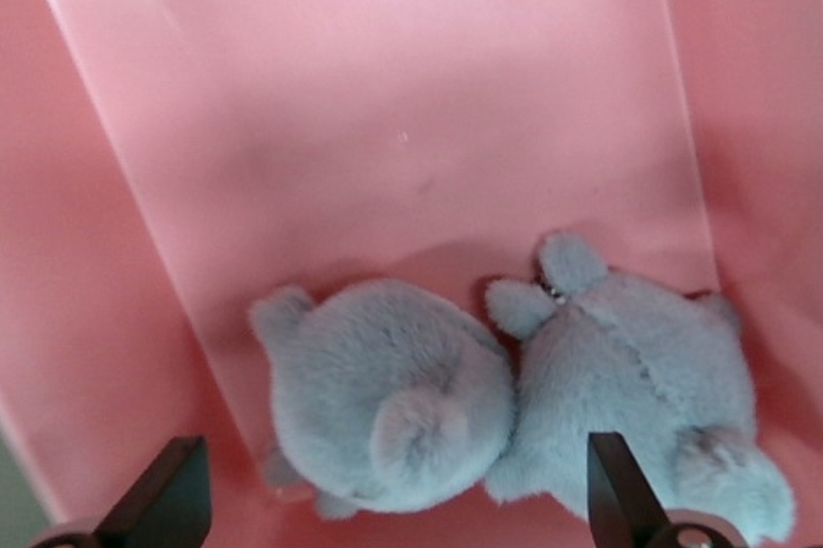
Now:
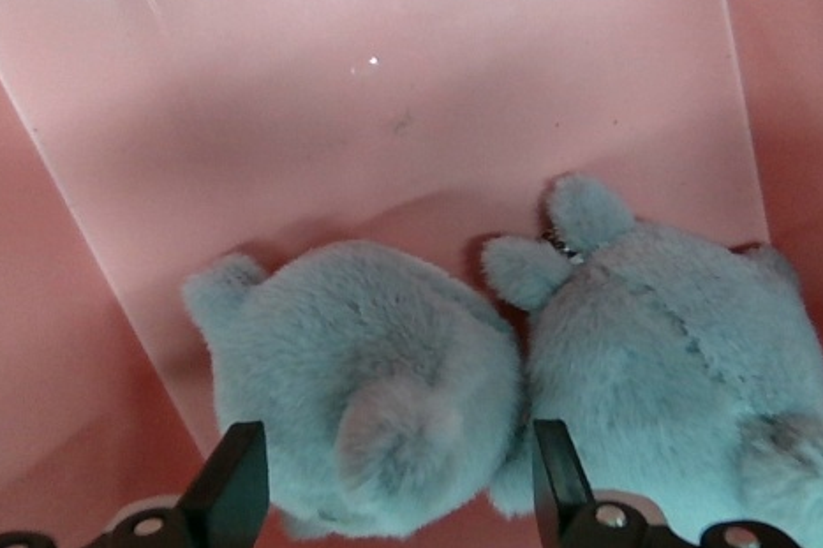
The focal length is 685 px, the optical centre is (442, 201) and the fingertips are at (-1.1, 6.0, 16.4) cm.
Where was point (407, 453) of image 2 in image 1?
[426, 442]
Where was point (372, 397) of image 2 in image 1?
[400, 401]
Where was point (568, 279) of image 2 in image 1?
[553, 315]
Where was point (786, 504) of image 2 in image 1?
[703, 491]
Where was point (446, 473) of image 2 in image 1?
[454, 460]
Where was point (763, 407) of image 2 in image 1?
[696, 421]
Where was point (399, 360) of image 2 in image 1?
[420, 374]
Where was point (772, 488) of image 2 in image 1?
[695, 480]
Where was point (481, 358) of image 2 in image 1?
[483, 375]
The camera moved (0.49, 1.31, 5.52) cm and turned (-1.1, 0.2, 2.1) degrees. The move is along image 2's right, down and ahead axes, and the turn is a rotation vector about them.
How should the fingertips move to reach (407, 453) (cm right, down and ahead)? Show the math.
Match in image 1: (426, 442)
Lens distortion: small
Corrected for the turn = (426, 442) rotated by (1.1, -0.2, -2.1) degrees = (432, 428)
Parallax in x = 432 - 407 = 25 px
Pixels from centre = 432 - 442 = -10 px
Depth = (focal length × move right - pixels from centre × move ahead) / parallax = (685 × 0.49 - (-10) × 5.52) / 25 = (335.65 - (-55.2)) / 25 = 390.85 / 25 = 15.6 cm
Right of the camera = (x - centre x) × depth / focal length = (407 - 442) × 15.6 / 685 = -0.8 cm
Down from the camera = (y - centre y) × depth / focal length = (453 - 201) × 15.6 / 685 = 5.7 cm
Offset = (right, down, depth) - fingertips = (-0.8, 5.7, 15.6) - (-1.1, 6.0, 16.4) = (0.3, -0.3, -0.8) cm
Would the fingertips close on that exact spot? yes
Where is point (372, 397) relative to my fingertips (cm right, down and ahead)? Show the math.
Match in image 1: (400, 401)
Lens distortion: small
Corrected for the turn = (400, 401) rotated by (1.1, -0.2, -2.1) degrees = (405, 388)
Parallax in x = 405 - 372 = 33 px
Pixels from centre = 405 - 442 = -37 px
Depth = (focal length × move right - pixels from centre × move ahead) / parallax = (685 × 0.49 - (-37) × 5.52) / 33 = (335.65 - (-204.24)) / 33 = 539.89 / 33 = 16.4 cm
Right of the camera = (x - centre x) × depth / focal length = (372 - 442) × 16.4 / 685 = -1.7 cm
Down from the camera = (y - centre y) × depth / focal length = (397 - 201) × 16.4 / 685 = 4.7 cm
Offset = (right, down, depth) - fingertips = (-1.7, 4.7, 16.4) - (-1.1, 6.0, 16.4) = (-0.6, -1.3, 0.0) cm
Would the fingertips close on that exact spot? maybe
